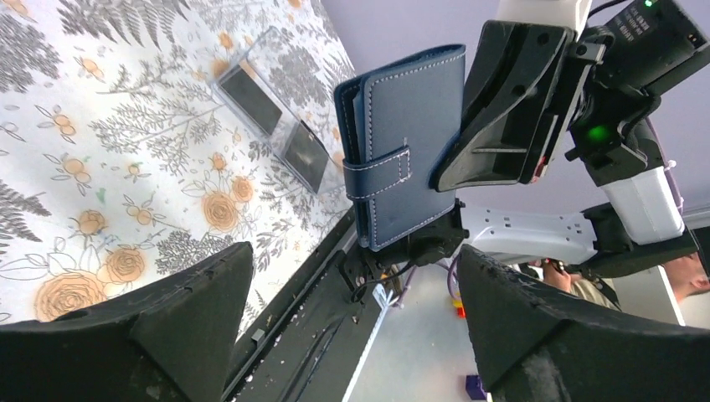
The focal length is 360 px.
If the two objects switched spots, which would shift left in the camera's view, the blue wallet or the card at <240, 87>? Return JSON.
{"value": "the blue wallet"}
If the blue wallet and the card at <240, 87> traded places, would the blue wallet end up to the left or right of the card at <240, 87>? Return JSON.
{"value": "left"}
